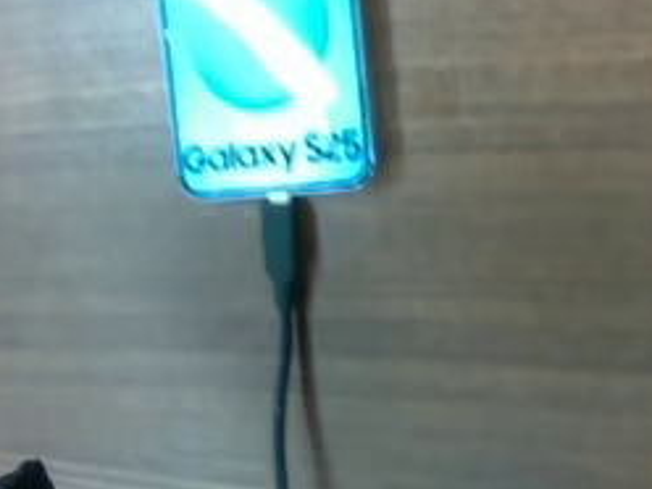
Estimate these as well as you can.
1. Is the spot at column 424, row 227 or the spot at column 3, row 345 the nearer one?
The spot at column 424, row 227.
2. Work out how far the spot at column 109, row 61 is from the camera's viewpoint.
11.9 inches.
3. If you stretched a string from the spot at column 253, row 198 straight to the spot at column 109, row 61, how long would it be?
2.8 inches.
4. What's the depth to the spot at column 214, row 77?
10.9 inches.
